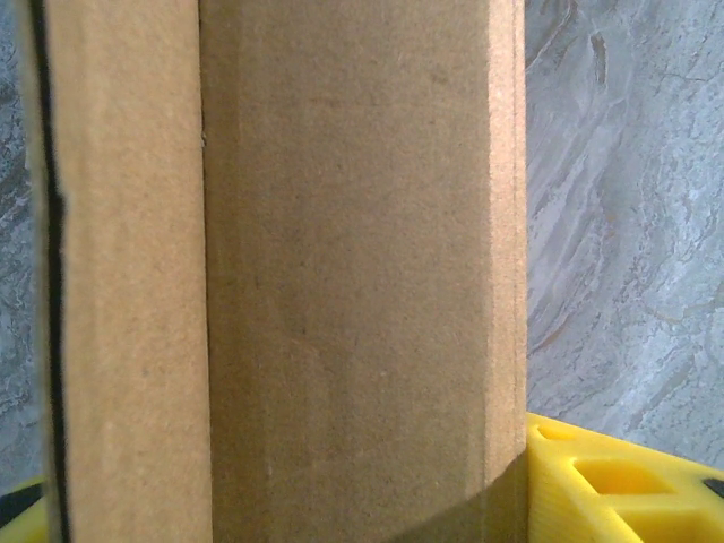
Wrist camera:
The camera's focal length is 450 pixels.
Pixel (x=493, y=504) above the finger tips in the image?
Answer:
no
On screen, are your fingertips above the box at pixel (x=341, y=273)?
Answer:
no
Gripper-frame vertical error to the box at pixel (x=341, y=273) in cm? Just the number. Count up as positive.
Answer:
4.4
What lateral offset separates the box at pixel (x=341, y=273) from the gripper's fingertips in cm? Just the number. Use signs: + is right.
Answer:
-0.5
